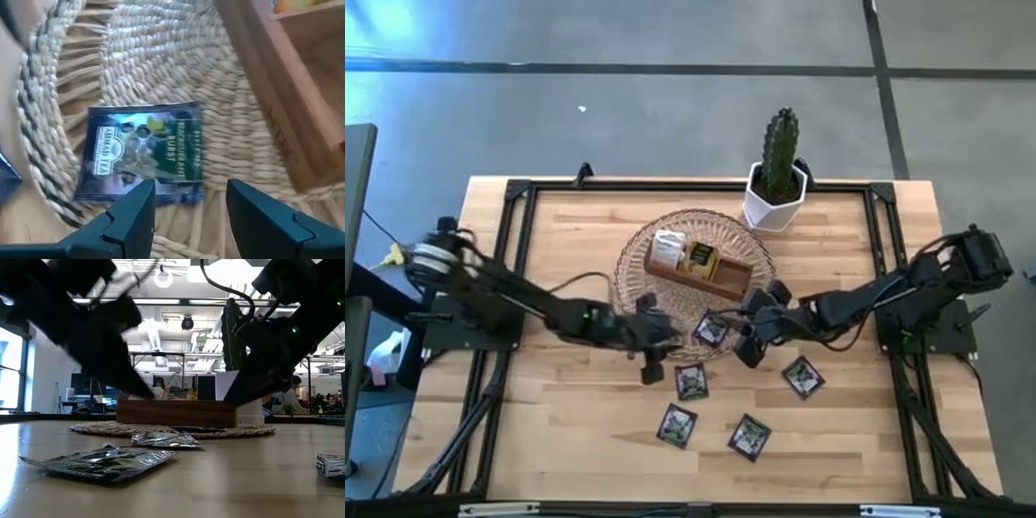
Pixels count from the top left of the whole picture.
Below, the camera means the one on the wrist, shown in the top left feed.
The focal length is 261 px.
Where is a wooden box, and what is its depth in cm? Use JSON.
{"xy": [310, 120], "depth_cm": 11.3}
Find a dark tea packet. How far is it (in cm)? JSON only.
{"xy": [141, 152], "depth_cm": 15.8}
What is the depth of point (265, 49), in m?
0.140
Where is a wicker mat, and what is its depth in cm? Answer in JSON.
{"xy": [149, 65], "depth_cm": 19.3}
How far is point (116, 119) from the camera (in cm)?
17.0
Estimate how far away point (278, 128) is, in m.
0.147
